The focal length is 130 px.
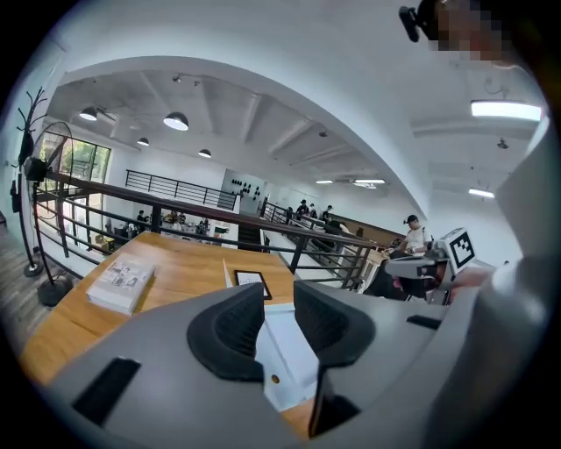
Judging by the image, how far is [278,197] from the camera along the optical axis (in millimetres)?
7542

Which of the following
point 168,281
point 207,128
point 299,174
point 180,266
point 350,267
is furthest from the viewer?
point 299,174

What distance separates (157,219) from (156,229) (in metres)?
0.07

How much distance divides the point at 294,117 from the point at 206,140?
4.08m

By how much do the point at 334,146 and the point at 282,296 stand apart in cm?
460.6

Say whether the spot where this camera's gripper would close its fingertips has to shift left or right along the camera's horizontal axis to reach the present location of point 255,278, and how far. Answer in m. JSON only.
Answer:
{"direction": "left", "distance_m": 0.123}

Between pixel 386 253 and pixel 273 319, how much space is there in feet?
10.48

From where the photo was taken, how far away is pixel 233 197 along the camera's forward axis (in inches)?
261.25

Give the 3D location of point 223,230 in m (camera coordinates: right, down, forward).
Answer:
(-2.757, 0.511, 6.400)

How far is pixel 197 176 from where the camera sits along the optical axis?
5.49 m

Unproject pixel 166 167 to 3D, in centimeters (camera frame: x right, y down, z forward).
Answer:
(-502.3, -241.7, 473.0)

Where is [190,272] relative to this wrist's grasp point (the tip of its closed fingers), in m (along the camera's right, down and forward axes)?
(-0.412, 0.190, 0.417)

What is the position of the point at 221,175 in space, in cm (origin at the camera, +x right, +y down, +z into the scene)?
(-274.7, -217.0, 600.4)

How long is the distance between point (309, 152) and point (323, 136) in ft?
8.20

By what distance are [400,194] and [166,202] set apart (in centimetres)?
652.5

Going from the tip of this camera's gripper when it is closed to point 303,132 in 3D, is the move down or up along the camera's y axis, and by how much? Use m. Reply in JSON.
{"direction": "up", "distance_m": 2.783}

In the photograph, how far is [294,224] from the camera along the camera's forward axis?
14.371 feet

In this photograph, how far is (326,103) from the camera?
3.157ft

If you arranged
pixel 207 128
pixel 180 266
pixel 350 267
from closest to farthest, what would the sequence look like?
pixel 180 266 < pixel 350 267 < pixel 207 128

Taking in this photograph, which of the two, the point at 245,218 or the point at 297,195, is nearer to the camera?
the point at 245,218

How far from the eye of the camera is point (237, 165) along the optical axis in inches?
232.09

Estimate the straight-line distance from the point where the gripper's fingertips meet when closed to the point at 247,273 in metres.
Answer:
0.64

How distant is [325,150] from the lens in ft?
13.73

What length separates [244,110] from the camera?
327.7cm

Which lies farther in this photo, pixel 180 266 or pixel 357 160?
pixel 357 160

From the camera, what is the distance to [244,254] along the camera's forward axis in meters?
0.89
